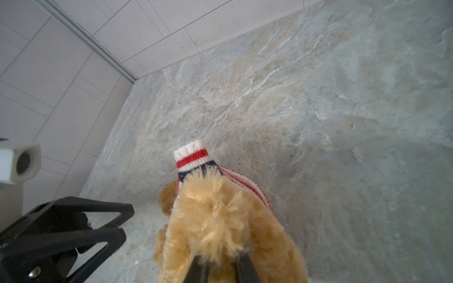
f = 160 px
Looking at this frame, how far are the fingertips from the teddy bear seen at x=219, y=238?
About 2.8 cm straight-line.
